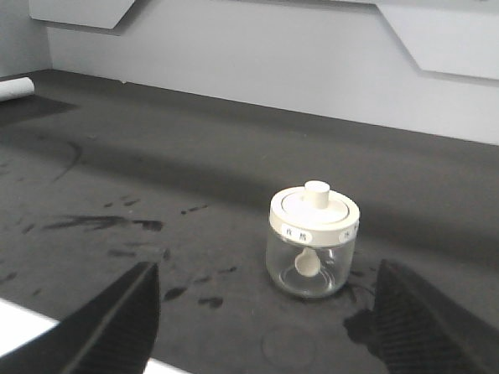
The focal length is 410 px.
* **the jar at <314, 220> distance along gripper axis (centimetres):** 22
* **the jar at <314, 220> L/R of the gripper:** right
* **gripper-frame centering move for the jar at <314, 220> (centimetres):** right: 4 and down: 8
